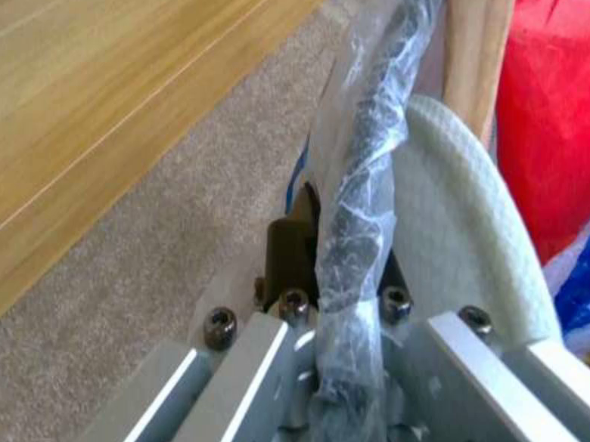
Prompt: the camera and point (14, 21) more than 22 cm apart? Reply YES or NO.
Response: YES

Prompt: Distance between point (286, 20) and point (431, 333) please
I need it in centimeters. Reply in plain English.
Response: The distance is about 49.0 cm.

Prompt: Tell me: point (138, 212) or point (277, 189), which is nearer the camera? Reply in plain English.
Response: Point (138, 212), by the look of it.

